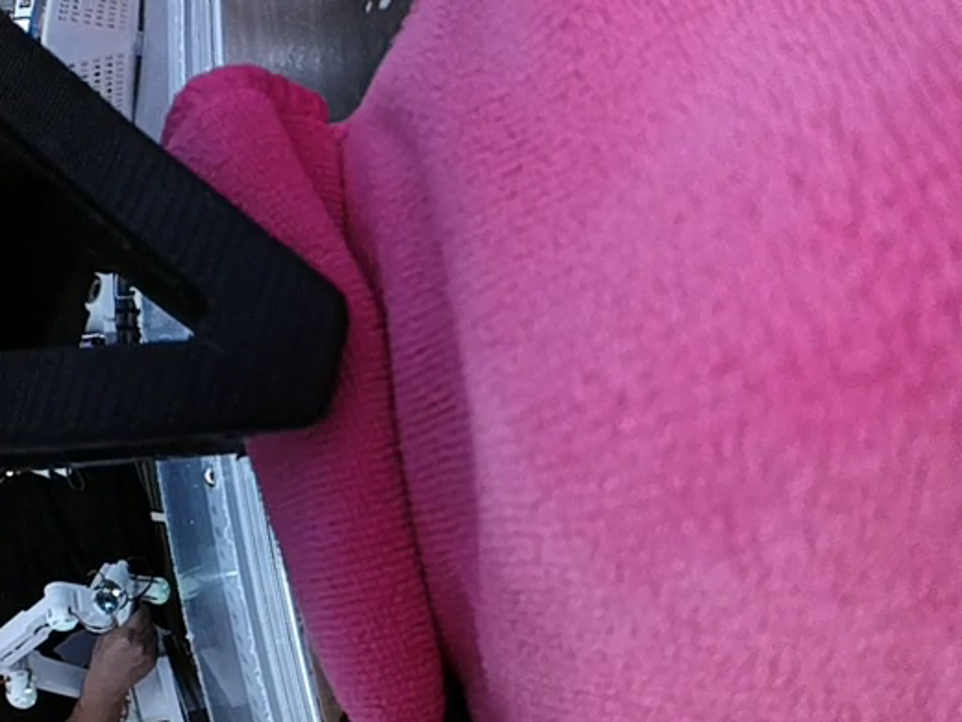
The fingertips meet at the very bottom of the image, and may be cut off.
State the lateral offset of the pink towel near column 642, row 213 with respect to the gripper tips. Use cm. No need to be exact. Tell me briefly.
About 2 centimeters to the right, I think.
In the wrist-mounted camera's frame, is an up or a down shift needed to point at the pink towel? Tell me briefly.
Up from the camera's view.
